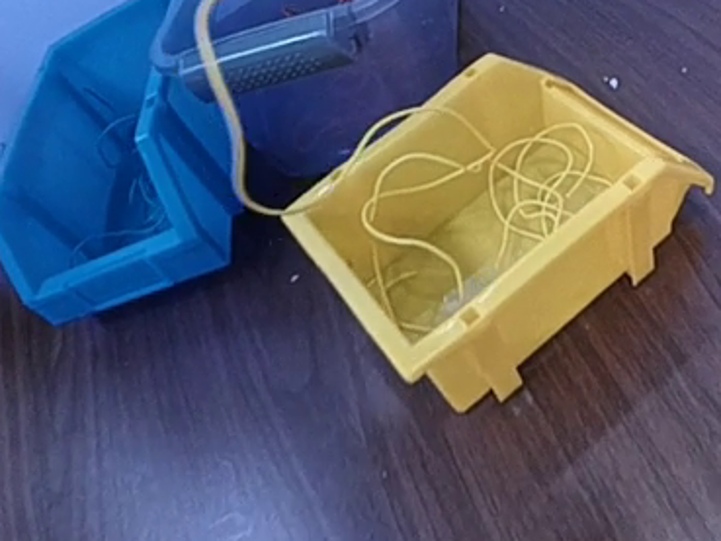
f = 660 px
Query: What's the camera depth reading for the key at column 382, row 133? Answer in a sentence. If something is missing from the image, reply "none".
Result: none
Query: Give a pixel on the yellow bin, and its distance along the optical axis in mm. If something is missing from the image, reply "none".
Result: column 522, row 325, 282 mm
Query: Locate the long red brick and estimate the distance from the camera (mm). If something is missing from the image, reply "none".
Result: none
